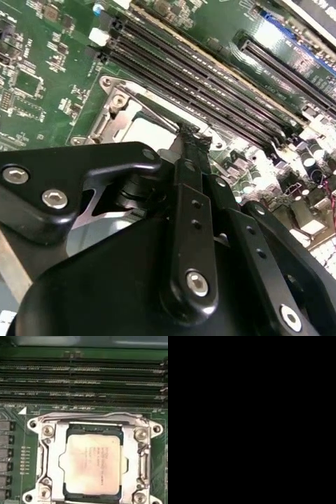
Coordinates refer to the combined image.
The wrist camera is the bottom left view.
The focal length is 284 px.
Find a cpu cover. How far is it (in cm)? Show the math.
Location: (137, 462)
Endpoints: (37, 464), (150, 465)
Size in pixels = √((150 − 37)² + (465 − 464)²) = 113 px
Actual size ≈ 8.2 cm
Distance = focal length × actual size / size in pixels = 284 × 8.2 / 113 = 20.6 cm
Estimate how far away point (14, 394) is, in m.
0.220
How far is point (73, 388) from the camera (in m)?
0.218
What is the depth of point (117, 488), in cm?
20.2
